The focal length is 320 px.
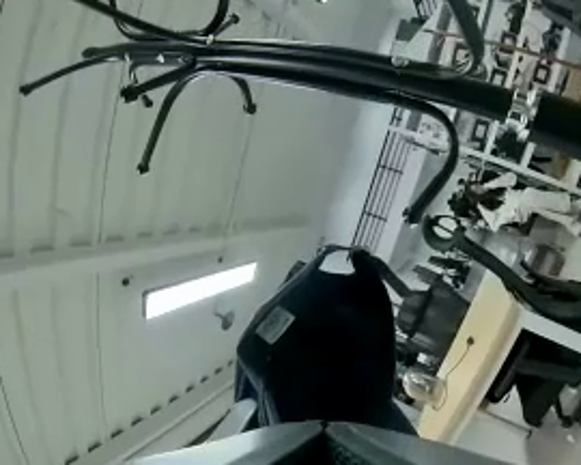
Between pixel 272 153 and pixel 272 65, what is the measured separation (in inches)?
110.72

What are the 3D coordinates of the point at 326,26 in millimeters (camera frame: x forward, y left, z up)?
(2995, -310, 2048)

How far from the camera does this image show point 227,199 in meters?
2.804

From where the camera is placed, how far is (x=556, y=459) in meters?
1.101

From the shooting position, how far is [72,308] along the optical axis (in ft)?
6.064

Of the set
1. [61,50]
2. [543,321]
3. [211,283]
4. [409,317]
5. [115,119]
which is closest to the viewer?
[543,321]

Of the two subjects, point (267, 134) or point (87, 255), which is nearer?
point (87, 255)

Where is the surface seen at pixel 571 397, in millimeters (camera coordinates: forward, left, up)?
(1128, -1373, -787)

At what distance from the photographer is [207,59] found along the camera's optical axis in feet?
1.273

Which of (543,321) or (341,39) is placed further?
(341,39)

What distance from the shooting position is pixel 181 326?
2.825m

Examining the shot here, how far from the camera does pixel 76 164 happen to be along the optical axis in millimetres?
1643

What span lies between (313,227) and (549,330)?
354.1 centimetres

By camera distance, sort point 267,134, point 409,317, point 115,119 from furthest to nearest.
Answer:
point 267,134 > point 409,317 > point 115,119

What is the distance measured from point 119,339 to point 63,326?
49.7 centimetres

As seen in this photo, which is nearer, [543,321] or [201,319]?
[543,321]

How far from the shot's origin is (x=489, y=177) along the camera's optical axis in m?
2.981

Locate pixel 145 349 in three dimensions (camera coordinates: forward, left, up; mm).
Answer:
(2497, 1216, -939)

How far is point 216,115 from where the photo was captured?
238.0cm

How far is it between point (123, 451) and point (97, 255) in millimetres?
1835

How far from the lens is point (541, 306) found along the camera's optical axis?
0.892 m

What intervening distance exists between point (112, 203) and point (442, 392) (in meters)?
2.114

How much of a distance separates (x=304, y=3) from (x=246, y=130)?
1.257 m
